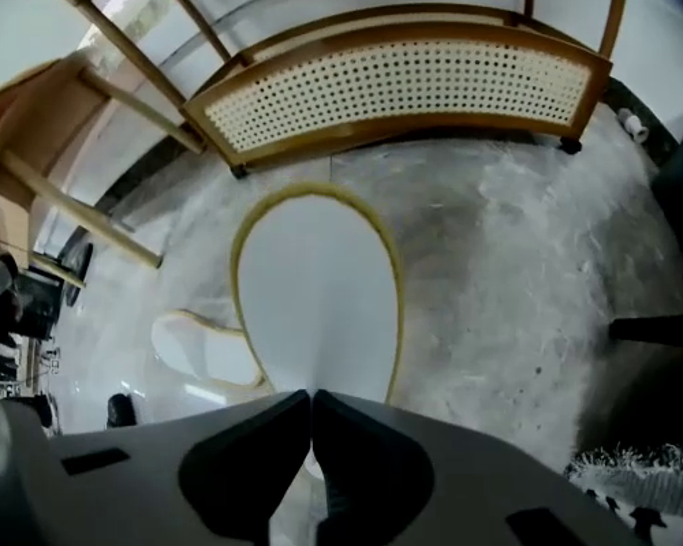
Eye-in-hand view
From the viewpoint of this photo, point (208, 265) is 36 centimetres away.
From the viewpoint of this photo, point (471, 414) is 19 centimetres away.
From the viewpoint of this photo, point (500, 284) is 24 centimetres away.
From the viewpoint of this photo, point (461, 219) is 27 centimetres away.
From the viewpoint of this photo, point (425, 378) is 21 centimetres away.
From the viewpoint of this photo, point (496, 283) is 24 centimetres away.
